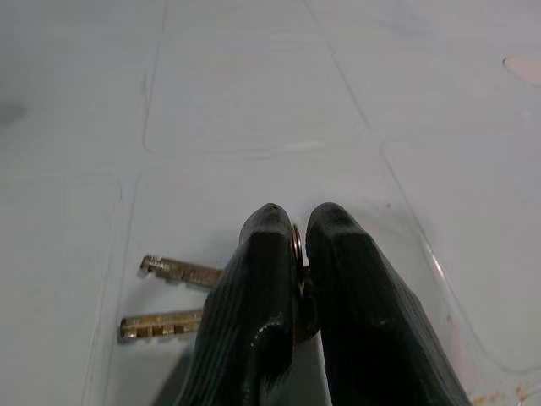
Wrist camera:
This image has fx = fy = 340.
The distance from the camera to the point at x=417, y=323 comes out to 0.061 metres.
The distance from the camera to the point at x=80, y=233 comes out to 0.121 metres.
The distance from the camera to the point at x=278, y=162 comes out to 0.152 metres.
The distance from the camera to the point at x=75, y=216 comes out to 0.126 metres.
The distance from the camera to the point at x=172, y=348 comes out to 0.095 metres.
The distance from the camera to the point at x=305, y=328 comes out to 0.087 metres.
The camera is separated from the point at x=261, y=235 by 0.076 metres.
